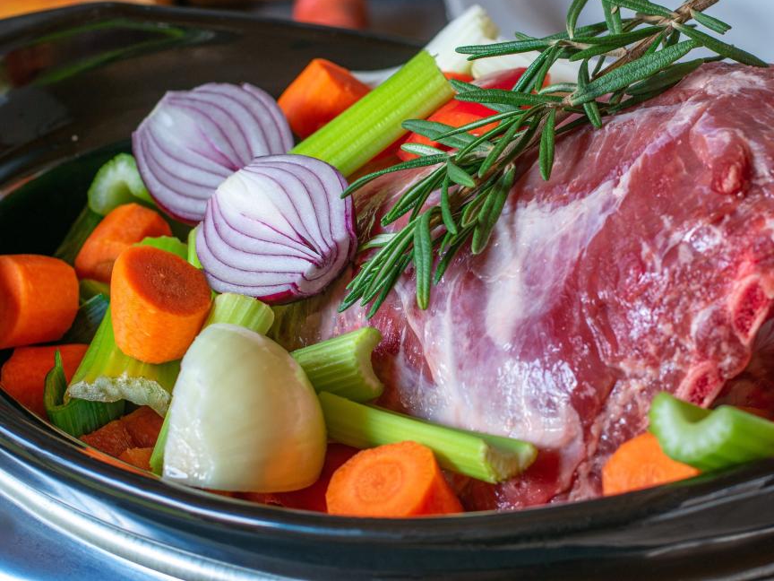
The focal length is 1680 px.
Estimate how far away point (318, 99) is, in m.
0.648
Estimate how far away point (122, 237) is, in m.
0.617
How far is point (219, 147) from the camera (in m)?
0.612
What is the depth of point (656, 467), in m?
0.467
